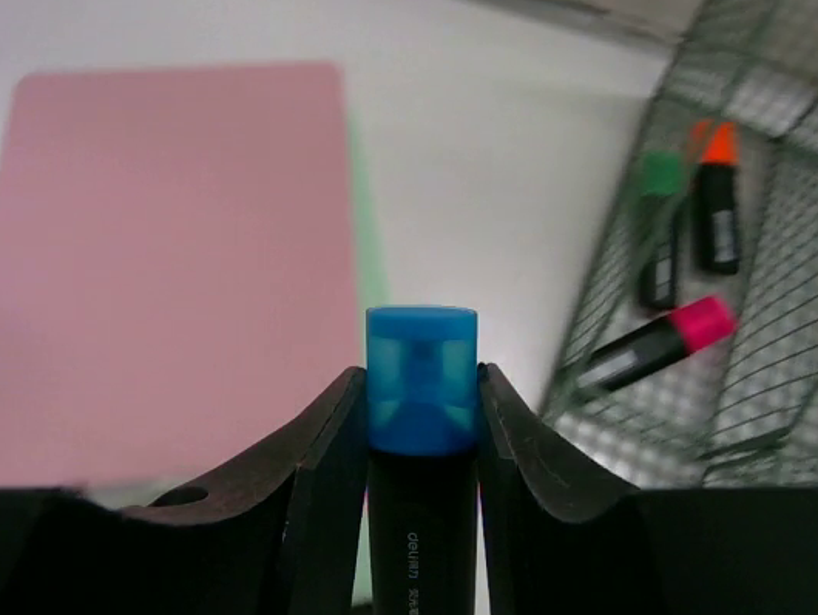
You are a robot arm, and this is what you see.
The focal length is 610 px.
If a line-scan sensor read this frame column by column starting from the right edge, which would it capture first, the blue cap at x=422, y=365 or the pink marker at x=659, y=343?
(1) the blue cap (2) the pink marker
2
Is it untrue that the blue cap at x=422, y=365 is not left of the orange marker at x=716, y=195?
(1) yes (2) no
1
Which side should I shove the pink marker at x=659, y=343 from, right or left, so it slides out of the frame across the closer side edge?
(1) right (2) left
2
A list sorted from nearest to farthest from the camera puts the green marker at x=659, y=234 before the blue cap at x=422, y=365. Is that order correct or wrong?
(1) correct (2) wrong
2
